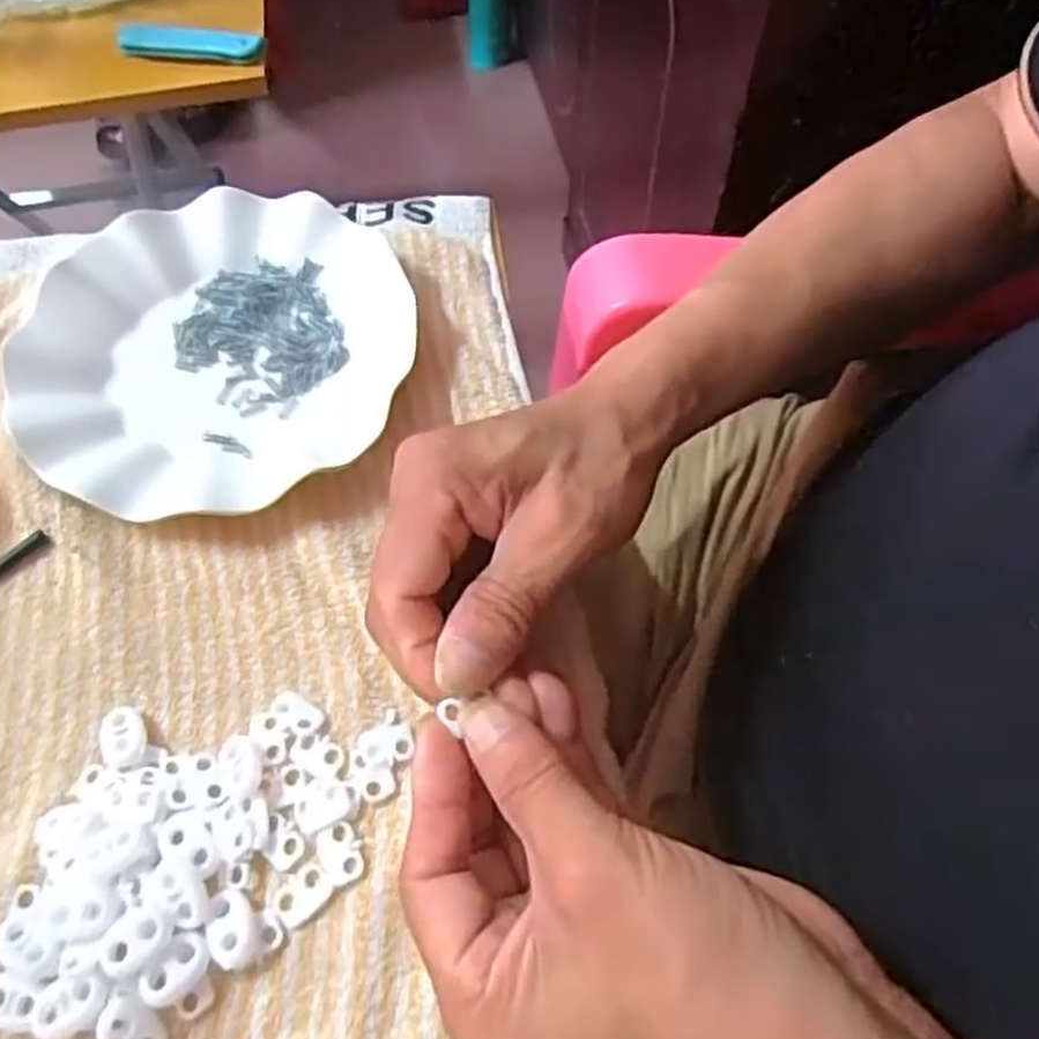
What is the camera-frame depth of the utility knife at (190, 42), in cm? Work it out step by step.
Opposite edges: (116, 38), (266, 49)
Actual size parallel to the image plane ≈ 9.8 cm
Apparent size = √((266 - 116)² + (49 - 38)²) = 150 px
Focal length ≈ 870 px
Depth = focal length × actual size / apparent size = 870 × 9.8 / 150 = 56.8 cm
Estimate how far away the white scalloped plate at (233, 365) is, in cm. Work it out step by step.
Opposite edges: (1, 354), (417, 354)
Actual size parallel to the image plane ≈ 19.3 cm
Apparent size = 417 - 1 = 416 px
Depth = focal length × actual size / apparent size = 870 × 19.3 / 416 = 40.4 cm
